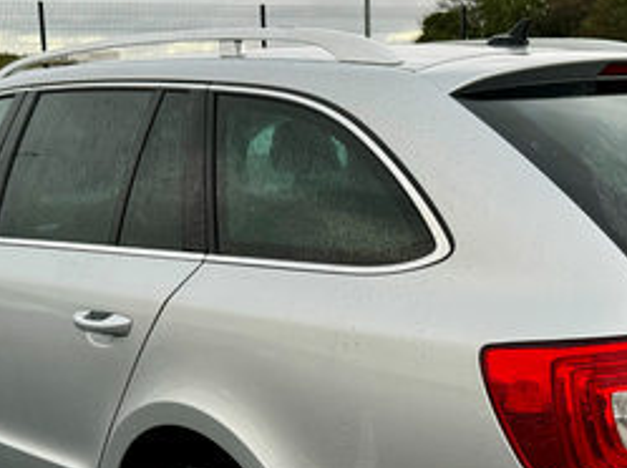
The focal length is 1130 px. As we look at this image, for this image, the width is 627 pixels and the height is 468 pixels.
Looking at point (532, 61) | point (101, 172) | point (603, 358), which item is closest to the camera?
point (603, 358)

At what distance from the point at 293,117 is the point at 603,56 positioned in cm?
76

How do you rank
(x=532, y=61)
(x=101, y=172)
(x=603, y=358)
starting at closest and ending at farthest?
1. (x=603, y=358)
2. (x=532, y=61)
3. (x=101, y=172)

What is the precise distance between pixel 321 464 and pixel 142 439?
68cm

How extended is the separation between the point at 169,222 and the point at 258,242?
1.16 feet

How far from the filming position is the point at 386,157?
2434mm

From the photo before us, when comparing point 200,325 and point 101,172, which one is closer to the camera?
point 200,325

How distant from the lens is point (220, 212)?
2781 millimetres

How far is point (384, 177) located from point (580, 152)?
42 cm

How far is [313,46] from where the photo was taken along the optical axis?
296cm

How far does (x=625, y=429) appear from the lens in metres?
1.94

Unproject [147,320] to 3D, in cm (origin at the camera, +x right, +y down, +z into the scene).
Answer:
(-40, 21, 276)

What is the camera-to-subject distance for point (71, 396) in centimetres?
302

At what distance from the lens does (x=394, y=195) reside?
2.39 meters

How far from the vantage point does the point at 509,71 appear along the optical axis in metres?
2.52

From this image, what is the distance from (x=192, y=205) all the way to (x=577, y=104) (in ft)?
3.22

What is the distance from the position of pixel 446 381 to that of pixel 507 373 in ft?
0.41

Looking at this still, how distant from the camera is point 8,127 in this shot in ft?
12.1

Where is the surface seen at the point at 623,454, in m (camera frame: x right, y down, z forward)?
(0.55, 0.39, 1.94)

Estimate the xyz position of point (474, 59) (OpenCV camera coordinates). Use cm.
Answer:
(38, -41, 266)

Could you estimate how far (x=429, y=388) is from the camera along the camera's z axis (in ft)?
6.87
